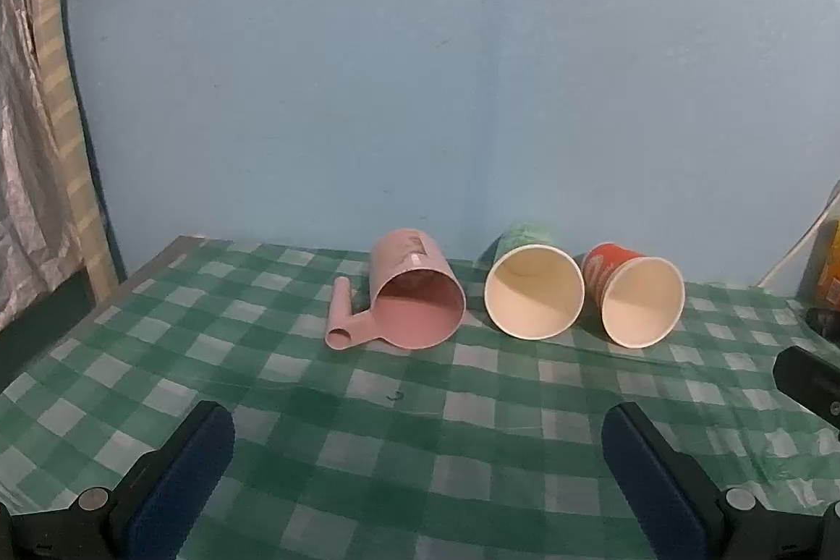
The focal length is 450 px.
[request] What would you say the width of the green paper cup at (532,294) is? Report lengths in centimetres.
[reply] 8.3
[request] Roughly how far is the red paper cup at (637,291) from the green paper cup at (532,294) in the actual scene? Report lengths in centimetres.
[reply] 10.0
